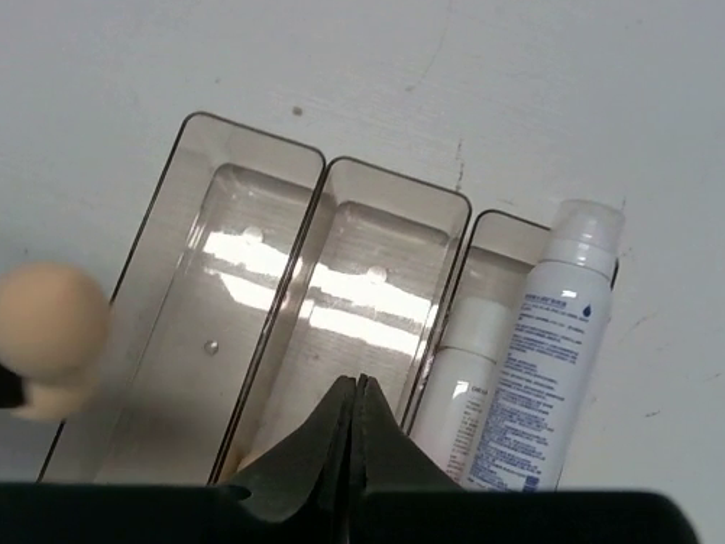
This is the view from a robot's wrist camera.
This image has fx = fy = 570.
Looking from the camera, where would a wedge on the round beige puff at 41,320 stop it from drifting sideways into the white cap at 588,226, right or left?
Answer:
Right.
Tapping the round beige puff on its left edge sends it which way, away from the centre or toward the centre of the image?
Answer:
Toward the centre.
Assuming identical actual sizes, which would cover more pixels: the white cap at 588,226 or the round beige puff?
Answer:
The round beige puff.
If the lens is focused on the white cap at 588,226, should I tell the photographer to turn the focus farther or nearer to sharpen the round beige puff?
Answer:
Nearer.
